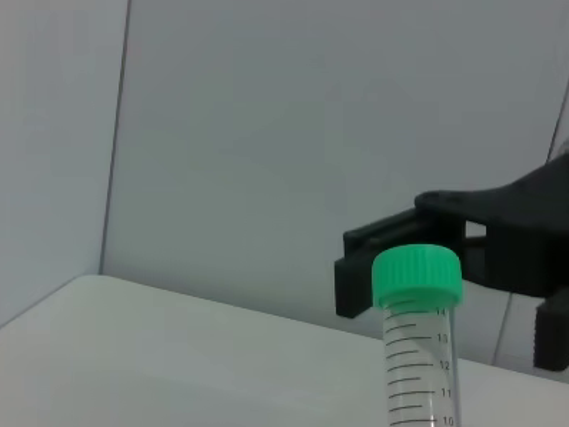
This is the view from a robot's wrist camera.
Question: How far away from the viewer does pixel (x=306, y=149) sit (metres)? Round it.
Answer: 0.79

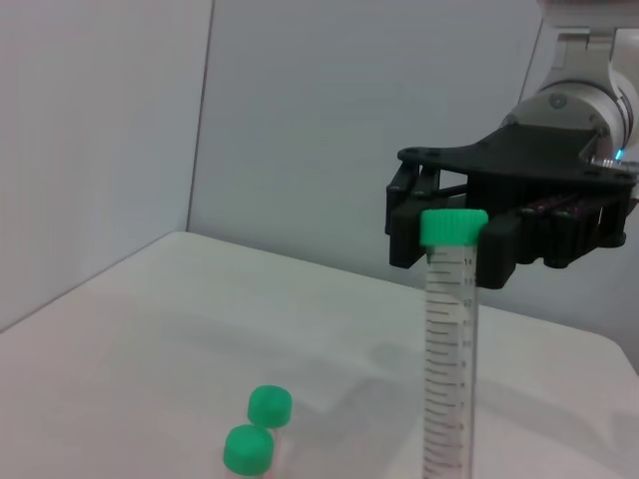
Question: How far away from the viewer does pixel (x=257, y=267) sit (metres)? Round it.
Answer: 0.75

